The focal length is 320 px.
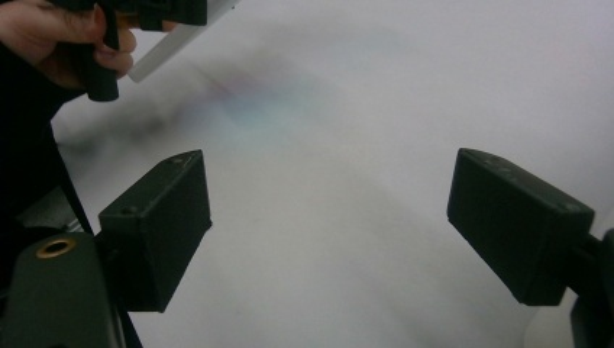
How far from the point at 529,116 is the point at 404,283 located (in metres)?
0.138

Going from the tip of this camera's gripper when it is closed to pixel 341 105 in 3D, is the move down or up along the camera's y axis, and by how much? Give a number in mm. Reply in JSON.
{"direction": "up", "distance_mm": 66}

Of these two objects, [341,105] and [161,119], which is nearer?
[341,105]

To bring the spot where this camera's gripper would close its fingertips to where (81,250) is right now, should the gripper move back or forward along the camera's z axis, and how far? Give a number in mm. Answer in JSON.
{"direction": "back", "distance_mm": 48}

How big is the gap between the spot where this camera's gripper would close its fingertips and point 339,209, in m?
0.097

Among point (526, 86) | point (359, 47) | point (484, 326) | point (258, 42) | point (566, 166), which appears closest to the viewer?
point (484, 326)

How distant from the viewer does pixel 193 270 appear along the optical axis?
0.698 feet

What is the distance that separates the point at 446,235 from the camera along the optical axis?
6.96 inches

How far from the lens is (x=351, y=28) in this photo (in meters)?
0.319

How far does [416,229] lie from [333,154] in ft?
0.268

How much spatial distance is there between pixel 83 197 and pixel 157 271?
0.916 feet

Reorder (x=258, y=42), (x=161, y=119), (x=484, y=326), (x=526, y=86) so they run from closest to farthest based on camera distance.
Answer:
(x=484, y=326), (x=526, y=86), (x=161, y=119), (x=258, y=42)

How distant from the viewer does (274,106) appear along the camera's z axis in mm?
285

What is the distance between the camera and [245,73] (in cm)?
32.8

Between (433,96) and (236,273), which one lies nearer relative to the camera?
(236,273)

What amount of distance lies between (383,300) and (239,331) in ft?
0.275

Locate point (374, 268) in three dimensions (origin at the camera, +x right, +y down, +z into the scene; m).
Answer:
(0.039, 0.053, 0.179)

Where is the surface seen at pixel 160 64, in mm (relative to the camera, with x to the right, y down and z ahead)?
(-106, -80, 227)

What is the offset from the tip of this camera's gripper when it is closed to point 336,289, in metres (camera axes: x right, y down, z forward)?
(0.009, 0.057, 0.066)

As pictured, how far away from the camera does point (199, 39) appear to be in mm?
397

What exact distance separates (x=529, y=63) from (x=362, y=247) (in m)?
0.185

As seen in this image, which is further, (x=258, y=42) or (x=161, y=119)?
(x=258, y=42)

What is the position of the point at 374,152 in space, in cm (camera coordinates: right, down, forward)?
(4.9, -1.6, 22.4)

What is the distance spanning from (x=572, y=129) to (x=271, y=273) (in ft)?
0.670

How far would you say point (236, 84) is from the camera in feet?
1.050

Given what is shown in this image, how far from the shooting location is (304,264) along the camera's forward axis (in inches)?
7.57

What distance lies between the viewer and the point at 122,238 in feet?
0.220
